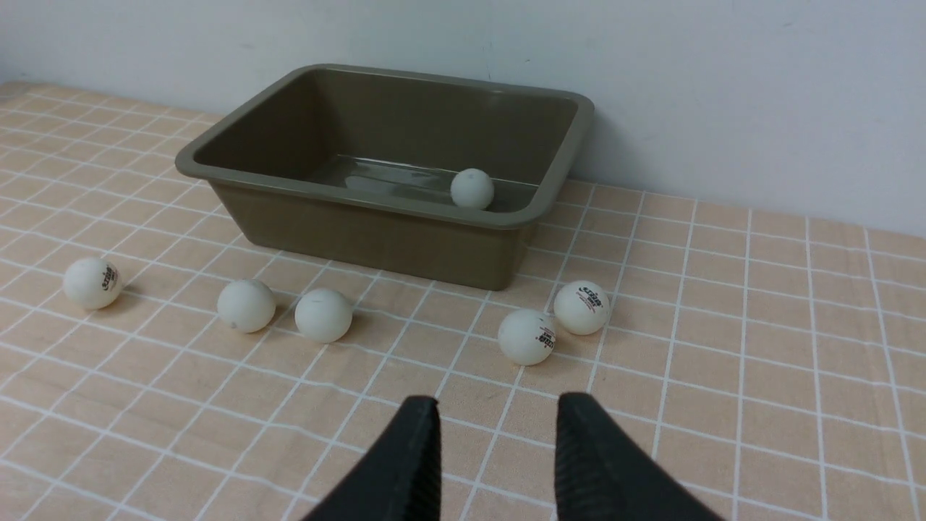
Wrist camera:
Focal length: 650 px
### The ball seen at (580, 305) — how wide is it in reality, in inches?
1.5 inches

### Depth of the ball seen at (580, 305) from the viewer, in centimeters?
46.6 centimeters

